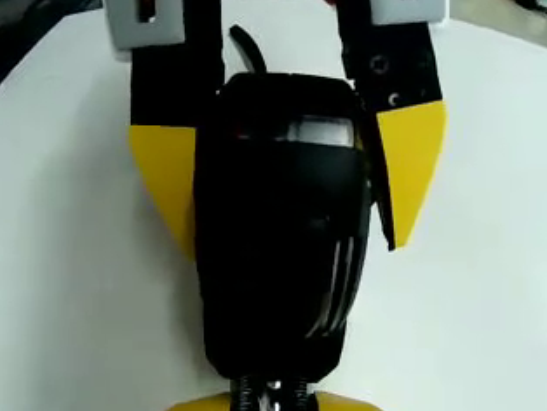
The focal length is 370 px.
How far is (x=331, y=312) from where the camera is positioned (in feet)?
0.291

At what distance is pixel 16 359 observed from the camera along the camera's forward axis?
0.404 ft

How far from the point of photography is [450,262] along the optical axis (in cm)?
16.3

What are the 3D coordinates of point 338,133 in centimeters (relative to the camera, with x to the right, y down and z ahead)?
(1.6, -1.8, 8.8)

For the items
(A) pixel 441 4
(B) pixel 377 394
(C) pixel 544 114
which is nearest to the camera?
(A) pixel 441 4

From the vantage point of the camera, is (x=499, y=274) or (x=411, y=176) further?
(x=499, y=274)

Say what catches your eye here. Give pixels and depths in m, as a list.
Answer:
- blade hook (270,396): 0.108 m

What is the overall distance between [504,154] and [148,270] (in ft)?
0.758

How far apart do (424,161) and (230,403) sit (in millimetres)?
90

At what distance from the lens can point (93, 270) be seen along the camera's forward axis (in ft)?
0.503

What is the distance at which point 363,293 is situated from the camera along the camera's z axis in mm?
152

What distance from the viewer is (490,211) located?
0.603 ft

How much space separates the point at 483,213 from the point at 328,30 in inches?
8.58

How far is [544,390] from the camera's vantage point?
0.393 feet

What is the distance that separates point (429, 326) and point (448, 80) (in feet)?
0.703

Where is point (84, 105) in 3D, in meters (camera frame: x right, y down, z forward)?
(-0.134, -0.072, 0.231)

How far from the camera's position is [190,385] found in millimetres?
125

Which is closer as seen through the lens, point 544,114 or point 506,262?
point 506,262
